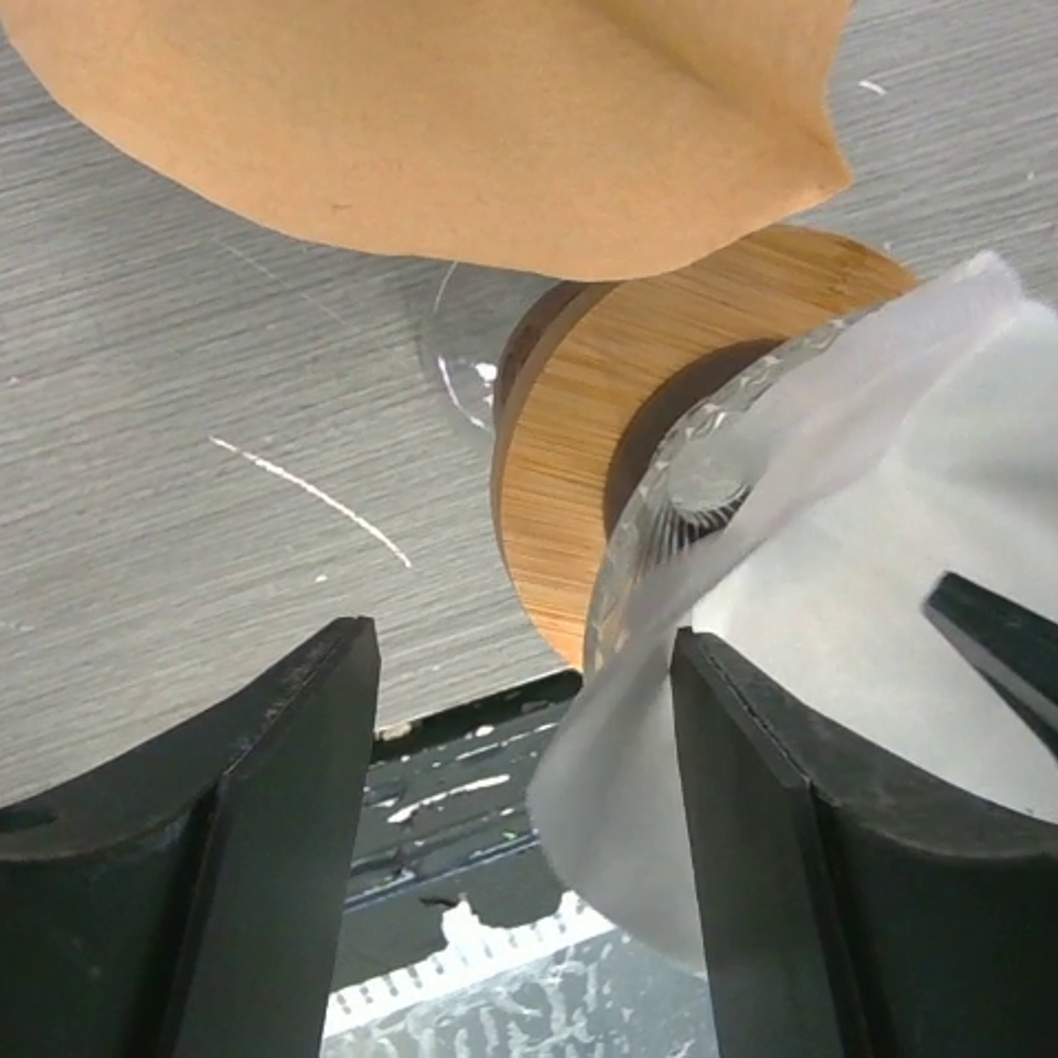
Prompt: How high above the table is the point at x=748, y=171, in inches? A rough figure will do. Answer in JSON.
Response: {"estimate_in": 8}

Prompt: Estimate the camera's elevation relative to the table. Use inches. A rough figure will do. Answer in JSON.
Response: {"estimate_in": 12}

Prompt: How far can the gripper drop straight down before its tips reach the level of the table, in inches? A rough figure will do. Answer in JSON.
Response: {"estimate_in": 7}

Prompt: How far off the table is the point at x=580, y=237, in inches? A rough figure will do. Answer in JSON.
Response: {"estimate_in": 8}

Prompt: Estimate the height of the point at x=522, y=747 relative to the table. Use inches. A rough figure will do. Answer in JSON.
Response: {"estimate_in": 0}

